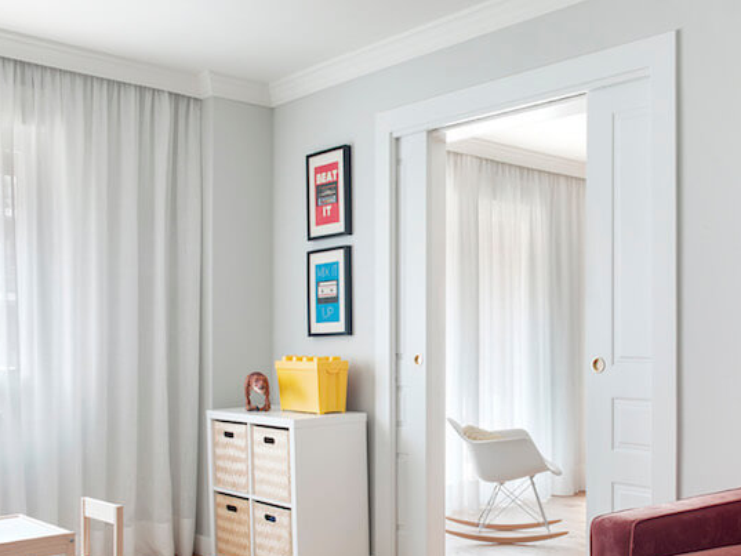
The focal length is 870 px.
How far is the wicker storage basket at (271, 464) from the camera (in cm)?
415.6
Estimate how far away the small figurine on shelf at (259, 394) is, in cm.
453.1
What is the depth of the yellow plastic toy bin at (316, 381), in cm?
430.9
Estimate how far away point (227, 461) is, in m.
4.434
